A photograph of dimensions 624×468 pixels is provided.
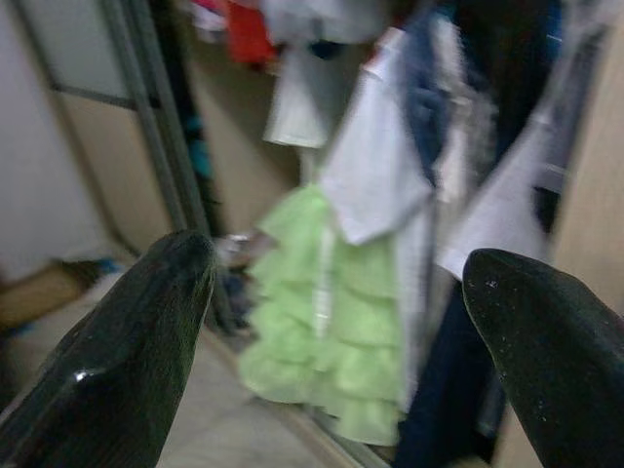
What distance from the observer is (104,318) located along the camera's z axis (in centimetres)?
6.3

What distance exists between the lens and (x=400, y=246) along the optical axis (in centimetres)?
45.1

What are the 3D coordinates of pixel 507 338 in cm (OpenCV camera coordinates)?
(4.0, 2.2, 8.4)

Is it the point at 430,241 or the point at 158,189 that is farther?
the point at 158,189

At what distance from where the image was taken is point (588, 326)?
6.3 cm

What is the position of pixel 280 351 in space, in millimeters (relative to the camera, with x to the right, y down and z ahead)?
(-64, 215, 726)

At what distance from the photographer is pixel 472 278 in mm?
98

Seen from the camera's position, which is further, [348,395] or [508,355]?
[348,395]

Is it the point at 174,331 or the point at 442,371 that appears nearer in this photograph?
the point at 174,331

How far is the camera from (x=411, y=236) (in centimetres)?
43.4

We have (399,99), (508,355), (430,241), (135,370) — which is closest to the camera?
(135,370)

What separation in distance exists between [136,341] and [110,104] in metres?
0.922

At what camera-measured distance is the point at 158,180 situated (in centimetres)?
85.1

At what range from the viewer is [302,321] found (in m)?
0.647

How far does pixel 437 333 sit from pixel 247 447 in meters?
0.702

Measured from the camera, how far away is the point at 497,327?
0.088 meters

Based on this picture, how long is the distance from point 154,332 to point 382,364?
52.1 cm

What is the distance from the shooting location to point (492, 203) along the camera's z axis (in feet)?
1.106

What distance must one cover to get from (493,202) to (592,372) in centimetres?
30.1

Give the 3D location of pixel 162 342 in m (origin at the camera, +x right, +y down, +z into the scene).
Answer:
(-0.026, 0.019, 0.069)

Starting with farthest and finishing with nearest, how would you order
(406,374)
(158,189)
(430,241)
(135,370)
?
1. (158,189)
2. (406,374)
3. (430,241)
4. (135,370)

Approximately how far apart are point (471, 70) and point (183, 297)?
34.4 centimetres

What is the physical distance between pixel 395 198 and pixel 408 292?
117mm
